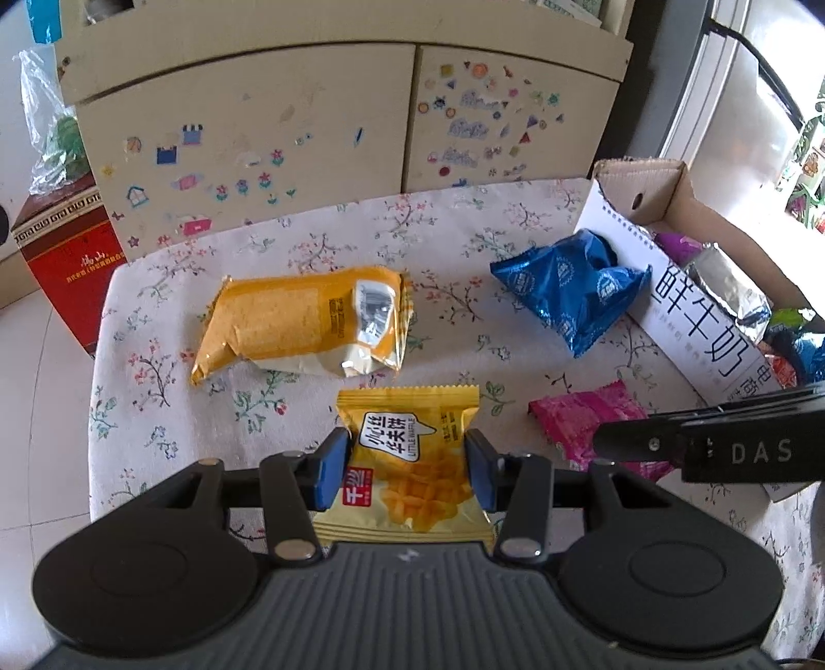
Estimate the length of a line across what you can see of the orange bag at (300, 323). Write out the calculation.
Real size: about 5.1 cm
Edges: (298, 275), (303, 372)
Size in the image = sqrt((303 - 298)^2 + (372 - 275)^2) = 97 px
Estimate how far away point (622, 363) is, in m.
0.233
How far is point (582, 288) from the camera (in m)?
0.213
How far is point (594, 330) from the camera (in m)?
0.214
